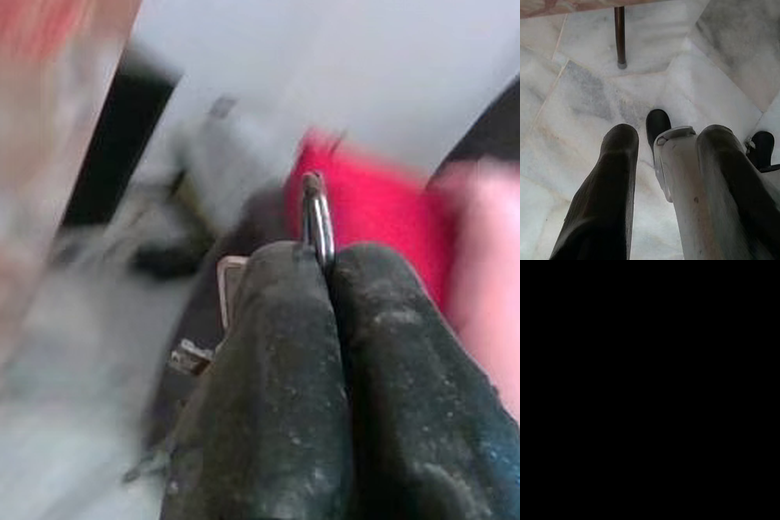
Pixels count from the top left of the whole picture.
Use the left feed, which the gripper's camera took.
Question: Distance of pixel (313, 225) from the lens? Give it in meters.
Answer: around 0.101 meters

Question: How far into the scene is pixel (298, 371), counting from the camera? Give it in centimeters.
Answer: around 6.3 centimeters

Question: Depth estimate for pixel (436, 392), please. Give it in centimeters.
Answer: around 6.1 centimeters

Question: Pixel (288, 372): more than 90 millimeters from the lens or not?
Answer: no

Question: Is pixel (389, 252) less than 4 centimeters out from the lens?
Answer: no

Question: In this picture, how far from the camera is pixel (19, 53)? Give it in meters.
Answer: around 0.220 meters

